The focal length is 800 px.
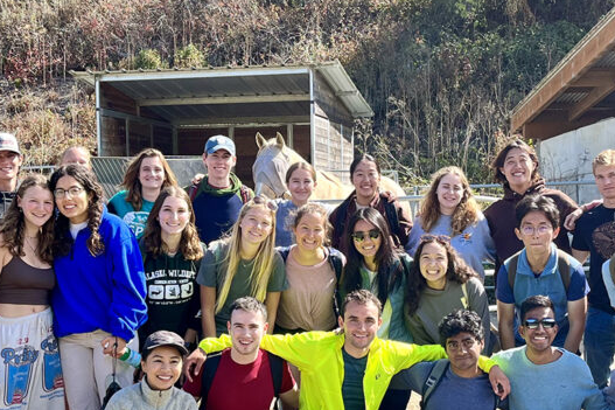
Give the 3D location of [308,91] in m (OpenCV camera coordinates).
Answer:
(0.02, -2.35, 16.79)

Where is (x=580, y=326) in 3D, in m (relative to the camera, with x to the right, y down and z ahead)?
(1.45, 0.65, 4.23)

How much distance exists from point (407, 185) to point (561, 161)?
21.7ft

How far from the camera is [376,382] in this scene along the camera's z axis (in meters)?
3.89

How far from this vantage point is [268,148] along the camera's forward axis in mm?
6415

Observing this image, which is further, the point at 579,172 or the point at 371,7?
the point at 371,7

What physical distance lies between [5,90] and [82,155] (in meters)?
23.5

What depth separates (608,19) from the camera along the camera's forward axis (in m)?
9.41

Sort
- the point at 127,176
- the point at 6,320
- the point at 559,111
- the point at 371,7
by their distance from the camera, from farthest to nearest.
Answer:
1. the point at 371,7
2. the point at 559,111
3. the point at 127,176
4. the point at 6,320

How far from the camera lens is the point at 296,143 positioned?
811 inches

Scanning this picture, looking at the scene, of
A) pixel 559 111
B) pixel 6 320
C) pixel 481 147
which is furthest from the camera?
pixel 481 147

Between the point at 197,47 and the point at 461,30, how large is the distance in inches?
344

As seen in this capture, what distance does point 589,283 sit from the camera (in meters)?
4.61

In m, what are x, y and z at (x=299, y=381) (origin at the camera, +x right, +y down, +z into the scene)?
(-0.04, 0.90, 4.01)

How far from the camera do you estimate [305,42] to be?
88.3 ft

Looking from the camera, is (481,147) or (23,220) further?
(481,147)

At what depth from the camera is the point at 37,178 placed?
382 cm

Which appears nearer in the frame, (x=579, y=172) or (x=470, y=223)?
(x=470, y=223)

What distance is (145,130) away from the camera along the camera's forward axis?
1751 cm

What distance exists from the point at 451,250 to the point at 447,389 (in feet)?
2.50

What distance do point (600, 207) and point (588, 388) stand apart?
137 cm

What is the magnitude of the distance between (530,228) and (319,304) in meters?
1.18

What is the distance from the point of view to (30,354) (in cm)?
375
